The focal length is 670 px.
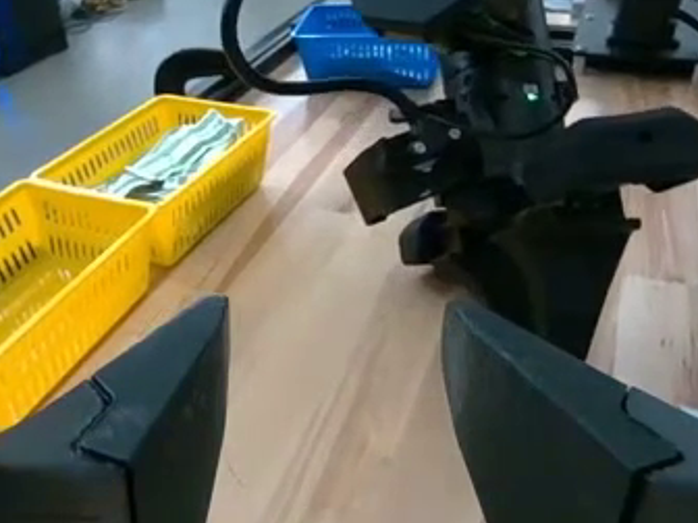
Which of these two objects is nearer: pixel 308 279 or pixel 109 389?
pixel 109 389

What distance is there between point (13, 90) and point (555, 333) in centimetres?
336.8

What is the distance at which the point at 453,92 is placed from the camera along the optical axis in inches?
13.55

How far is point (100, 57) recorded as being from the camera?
3439mm

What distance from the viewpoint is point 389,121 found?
623 millimetres

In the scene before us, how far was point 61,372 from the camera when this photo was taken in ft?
1.175

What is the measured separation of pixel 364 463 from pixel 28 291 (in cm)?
25.2

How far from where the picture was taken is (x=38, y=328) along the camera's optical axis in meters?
0.324

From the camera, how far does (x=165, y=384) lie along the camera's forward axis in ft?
0.240

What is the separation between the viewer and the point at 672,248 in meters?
0.449

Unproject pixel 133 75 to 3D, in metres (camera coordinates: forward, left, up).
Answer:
(3.175, 1.056, 0.912)

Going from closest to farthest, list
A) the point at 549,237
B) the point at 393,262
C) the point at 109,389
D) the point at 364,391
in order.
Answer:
the point at 109,389, the point at 549,237, the point at 364,391, the point at 393,262

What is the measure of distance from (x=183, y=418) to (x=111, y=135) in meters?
0.461

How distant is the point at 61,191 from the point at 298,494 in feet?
0.809

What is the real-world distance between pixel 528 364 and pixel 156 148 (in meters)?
0.463

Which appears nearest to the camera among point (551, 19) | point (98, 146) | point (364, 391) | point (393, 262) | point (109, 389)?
point (109, 389)

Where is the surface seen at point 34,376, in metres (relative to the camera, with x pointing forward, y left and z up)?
(0.337, 0.163, -0.060)

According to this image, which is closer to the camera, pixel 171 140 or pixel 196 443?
pixel 196 443

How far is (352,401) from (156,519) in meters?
0.286

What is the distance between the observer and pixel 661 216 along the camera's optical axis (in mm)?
479

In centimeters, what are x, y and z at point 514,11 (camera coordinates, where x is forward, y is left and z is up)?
(31.2, -7.5, 11.5)

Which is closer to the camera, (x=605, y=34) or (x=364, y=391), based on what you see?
(x=364, y=391)

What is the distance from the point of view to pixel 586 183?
0.879ft
